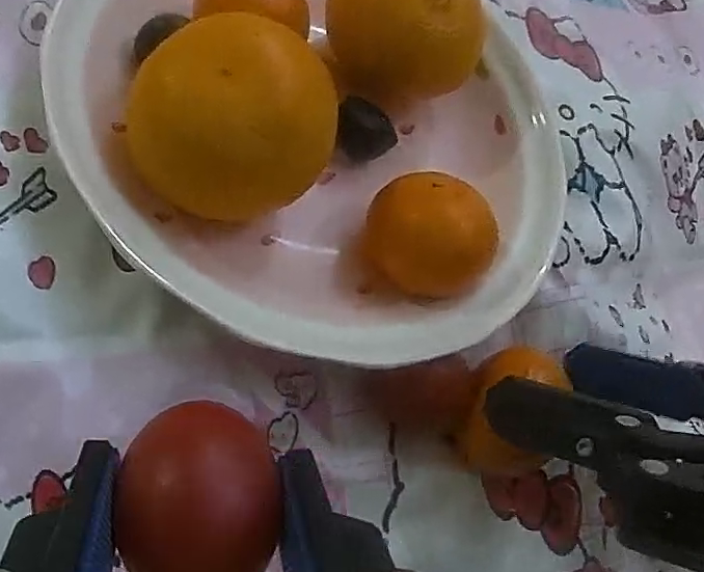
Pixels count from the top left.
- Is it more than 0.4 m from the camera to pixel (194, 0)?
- nope
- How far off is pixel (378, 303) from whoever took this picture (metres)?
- approx. 0.213 m
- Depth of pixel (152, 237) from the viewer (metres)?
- approx. 0.175 m
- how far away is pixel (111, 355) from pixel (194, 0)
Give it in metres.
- approx. 0.142 m
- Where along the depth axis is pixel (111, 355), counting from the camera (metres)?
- approx. 0.177 m
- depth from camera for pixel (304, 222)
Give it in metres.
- approx. 0.220 m
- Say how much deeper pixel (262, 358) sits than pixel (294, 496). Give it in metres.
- approx. 0.094 m
